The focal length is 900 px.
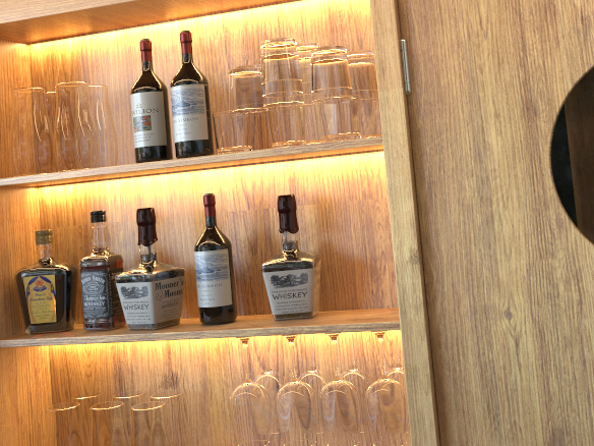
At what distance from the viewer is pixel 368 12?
207 centimetres

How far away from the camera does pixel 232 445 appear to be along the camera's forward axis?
2249mm

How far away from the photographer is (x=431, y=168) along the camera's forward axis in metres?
1.82

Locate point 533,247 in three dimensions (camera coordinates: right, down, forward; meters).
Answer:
(0.46, 0.05, 1.76)

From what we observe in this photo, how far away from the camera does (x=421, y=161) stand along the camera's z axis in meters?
1.83

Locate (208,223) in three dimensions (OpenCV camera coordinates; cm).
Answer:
(-20, 0, 211)

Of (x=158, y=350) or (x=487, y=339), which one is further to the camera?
(x=158, y=350)

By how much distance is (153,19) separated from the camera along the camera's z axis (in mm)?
2231

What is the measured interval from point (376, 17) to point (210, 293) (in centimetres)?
73

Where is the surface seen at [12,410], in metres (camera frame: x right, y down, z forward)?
(-0.68, 0.45, 2.28)

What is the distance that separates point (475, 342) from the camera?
5.95 ft

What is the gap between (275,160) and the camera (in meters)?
2.14

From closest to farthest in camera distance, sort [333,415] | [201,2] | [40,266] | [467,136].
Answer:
[467,136]
[333,415]
[201,2]
[40,266]

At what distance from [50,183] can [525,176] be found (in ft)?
3.98

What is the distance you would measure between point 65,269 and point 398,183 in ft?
2.90

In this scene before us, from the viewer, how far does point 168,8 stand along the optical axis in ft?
6.95

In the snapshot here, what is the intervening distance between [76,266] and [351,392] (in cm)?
78

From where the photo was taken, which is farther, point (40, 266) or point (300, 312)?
point (40, 266)

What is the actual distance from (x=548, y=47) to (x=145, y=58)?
940 millimetres

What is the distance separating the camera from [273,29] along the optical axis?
2.15 m

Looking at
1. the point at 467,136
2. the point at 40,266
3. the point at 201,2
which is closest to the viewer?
the point at 467,136

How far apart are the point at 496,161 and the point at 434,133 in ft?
0.45

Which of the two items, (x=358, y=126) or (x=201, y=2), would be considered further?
(x=201, y=2)
